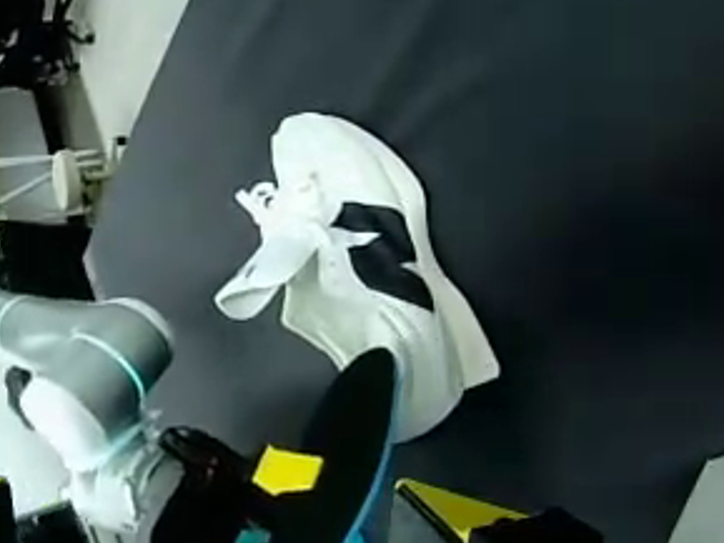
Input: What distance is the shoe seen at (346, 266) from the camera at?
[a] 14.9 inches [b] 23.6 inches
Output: a
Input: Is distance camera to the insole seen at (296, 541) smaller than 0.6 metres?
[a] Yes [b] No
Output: a
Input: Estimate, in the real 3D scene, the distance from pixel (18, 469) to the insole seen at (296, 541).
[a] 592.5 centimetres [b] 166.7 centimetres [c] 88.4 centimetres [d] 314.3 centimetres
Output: d
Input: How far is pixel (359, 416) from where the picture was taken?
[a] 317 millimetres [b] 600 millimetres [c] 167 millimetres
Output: a
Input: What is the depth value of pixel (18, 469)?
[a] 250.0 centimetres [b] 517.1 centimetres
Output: a
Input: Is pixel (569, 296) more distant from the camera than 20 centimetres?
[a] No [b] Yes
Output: b
